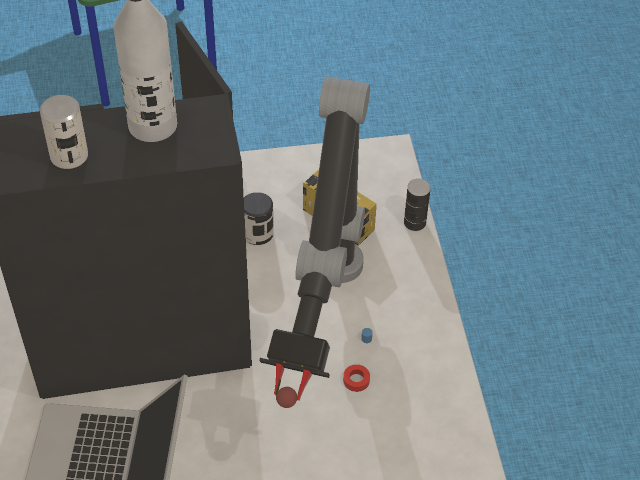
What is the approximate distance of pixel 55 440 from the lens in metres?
2.541

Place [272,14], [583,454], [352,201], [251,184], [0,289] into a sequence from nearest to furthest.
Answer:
1. [352,201]
2. [0,289]
3. [251,184]
4. [583,454]
5. [272,14]

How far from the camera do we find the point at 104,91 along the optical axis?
13.483 ft

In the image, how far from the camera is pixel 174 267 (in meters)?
2.360

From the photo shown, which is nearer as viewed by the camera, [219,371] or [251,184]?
[219,371]

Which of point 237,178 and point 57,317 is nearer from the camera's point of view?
point 237,178

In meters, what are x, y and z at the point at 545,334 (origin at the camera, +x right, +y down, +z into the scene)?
(0.655, 0.275, 3.603)

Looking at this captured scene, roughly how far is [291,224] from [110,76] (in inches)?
61.71

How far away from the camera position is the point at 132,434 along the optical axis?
2553 millimetres

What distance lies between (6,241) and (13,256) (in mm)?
44

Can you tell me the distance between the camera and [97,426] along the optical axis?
8.407 feet

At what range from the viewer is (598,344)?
3584 mm

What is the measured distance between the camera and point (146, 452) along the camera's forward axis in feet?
8.056

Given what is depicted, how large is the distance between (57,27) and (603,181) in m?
1.977

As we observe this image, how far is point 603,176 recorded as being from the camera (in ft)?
13.116

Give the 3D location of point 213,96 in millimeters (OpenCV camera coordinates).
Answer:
(-196, -264, 2277)

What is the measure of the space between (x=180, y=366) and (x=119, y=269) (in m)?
0.366
